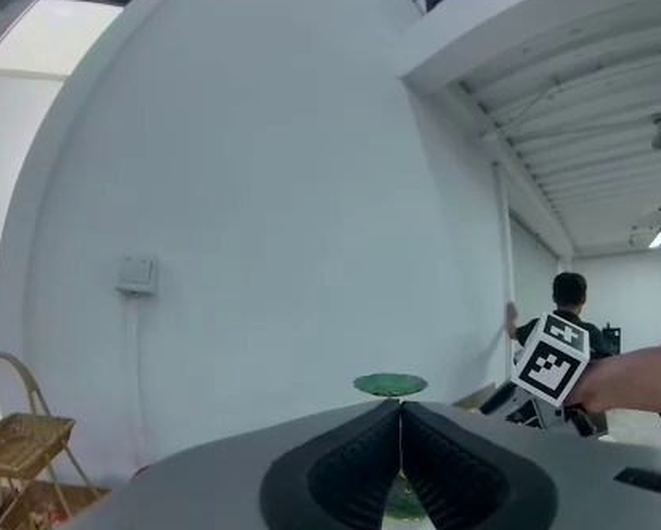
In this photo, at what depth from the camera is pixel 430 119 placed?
1.180 metres

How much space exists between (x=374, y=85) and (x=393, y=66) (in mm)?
283

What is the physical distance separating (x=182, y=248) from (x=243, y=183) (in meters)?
0.231

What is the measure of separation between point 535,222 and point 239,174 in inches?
132.35

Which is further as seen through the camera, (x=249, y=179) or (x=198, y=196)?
(x=249, y=179)

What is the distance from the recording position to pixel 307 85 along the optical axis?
802 mm

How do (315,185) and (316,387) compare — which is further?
(315,185)

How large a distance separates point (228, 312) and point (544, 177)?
3020mm

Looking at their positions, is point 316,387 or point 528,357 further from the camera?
point 316,387

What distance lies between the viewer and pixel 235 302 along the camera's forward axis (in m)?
0.625

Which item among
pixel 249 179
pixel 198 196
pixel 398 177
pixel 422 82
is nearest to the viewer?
pixel 198 196

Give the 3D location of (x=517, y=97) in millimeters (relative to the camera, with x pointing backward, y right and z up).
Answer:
(-1194, 1219, 1244)

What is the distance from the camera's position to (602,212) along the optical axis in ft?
6.504

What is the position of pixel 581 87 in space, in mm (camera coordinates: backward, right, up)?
(-854, 1538, 1269)

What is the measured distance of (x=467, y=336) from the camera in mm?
1105

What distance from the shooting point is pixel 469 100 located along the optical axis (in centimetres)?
128.5

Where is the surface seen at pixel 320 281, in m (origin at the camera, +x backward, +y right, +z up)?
(-0.746, -0.032, -0.051)

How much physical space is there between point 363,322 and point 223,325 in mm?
427

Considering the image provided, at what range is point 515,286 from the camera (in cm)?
203.0

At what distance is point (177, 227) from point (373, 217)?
0.612 metres

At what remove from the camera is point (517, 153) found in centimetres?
171.6

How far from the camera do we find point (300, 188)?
0.753 meters

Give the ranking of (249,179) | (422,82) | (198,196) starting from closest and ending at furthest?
(198,196) → (249,179) → (422,82)
